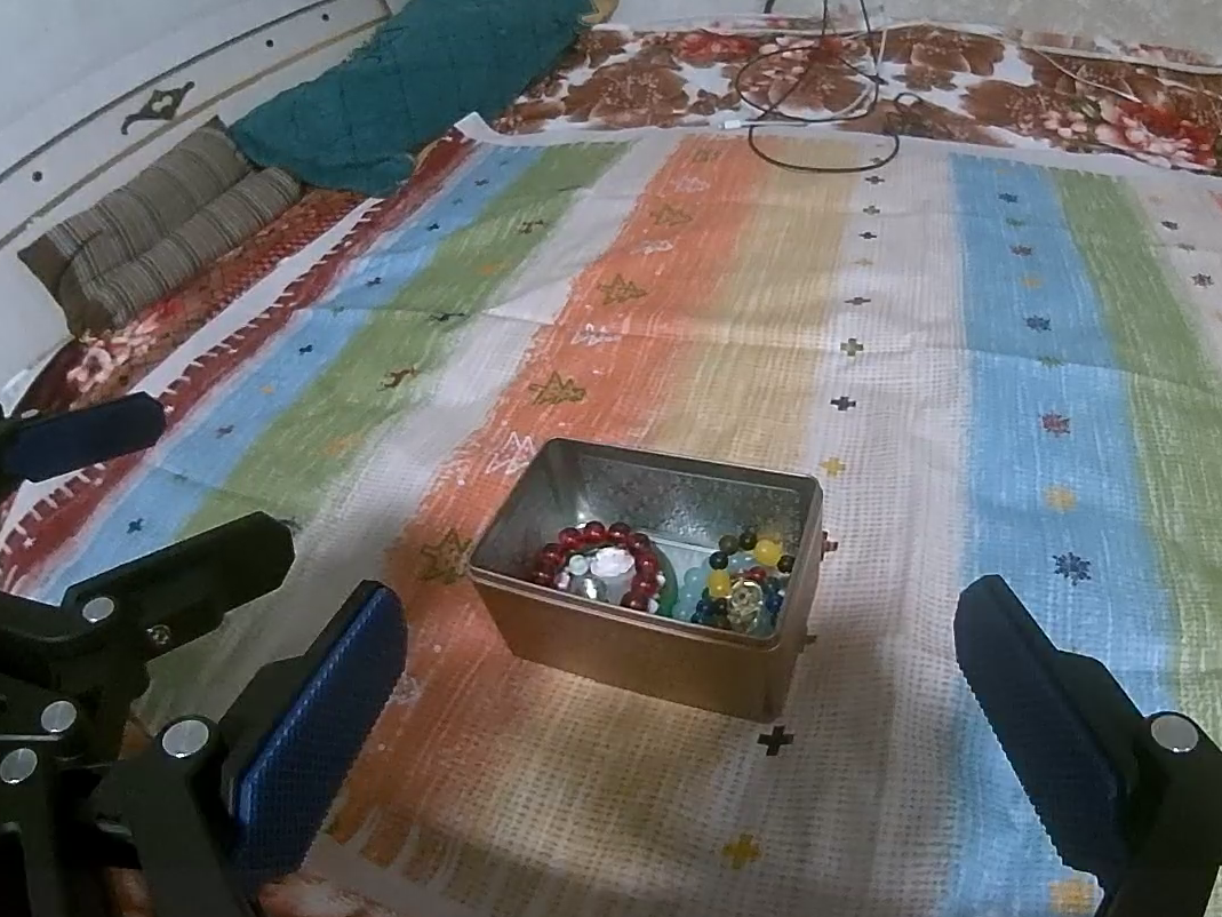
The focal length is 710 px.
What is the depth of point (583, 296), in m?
0.569
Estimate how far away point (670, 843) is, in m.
0.240
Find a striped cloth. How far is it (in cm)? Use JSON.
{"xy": [1185, 408], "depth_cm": 40.1}
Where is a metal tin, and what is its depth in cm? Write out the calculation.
Location: (684, 501)
Edges: (620, 686), (667, 455)
Apparent span = sqrt((667 - 620)^2 + (686 - 455)^2) = 236 px
Physical span: about 11.2 cm
Distance from the camera = focal length * physical span / apparent span = 710 * 11.2 / 236 = 33.7 cm
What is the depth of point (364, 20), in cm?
111.2
